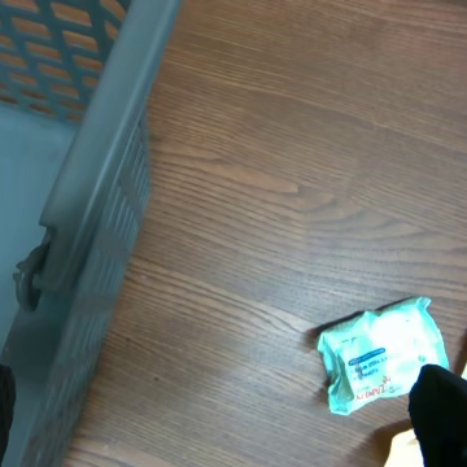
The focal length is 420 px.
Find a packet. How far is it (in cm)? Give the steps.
Position in the image: (378, 348)
Edges: (328, 371), (442, 336)
Span in pixels = √((442 - 328)² + (371 - 336)²) = 119 px
Actual span ≈ 10.6 cm
Distance from the camera = focal length · actual span / span in pixels = 420 · 10.6 / 119 = 37.4 cm
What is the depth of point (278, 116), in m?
0.430
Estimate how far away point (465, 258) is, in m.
0.404
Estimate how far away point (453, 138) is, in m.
0.425
